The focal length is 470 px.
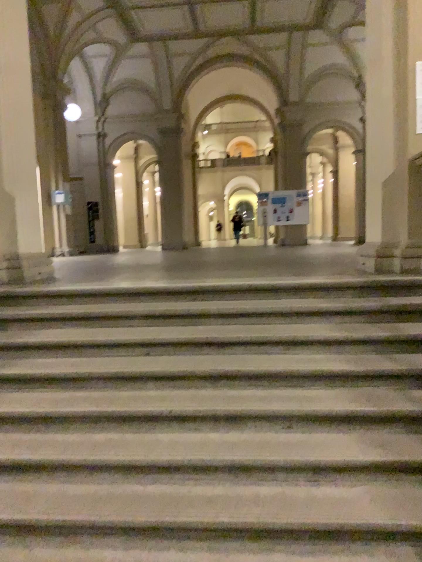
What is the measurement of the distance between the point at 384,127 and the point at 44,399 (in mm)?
3647

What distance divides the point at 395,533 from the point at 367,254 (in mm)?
2619

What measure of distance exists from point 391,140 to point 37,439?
3.75 metres

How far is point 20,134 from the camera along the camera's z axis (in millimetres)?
4691

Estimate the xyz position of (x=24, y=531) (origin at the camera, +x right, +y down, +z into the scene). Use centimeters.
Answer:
(-100, 139, 252)

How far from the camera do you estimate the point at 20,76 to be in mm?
4734

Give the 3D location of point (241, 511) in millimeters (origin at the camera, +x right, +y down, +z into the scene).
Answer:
(148, 1106, 2178)

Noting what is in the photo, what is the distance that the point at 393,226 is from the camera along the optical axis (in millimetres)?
4316

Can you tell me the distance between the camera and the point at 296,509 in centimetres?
216

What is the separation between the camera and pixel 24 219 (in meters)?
4.78

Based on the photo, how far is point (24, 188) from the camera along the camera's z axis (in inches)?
186

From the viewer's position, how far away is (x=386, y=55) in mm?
4203

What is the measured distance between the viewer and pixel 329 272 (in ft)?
13.3

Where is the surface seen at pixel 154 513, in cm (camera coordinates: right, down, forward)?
(-27, 114, 223)

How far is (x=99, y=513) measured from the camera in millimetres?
2250
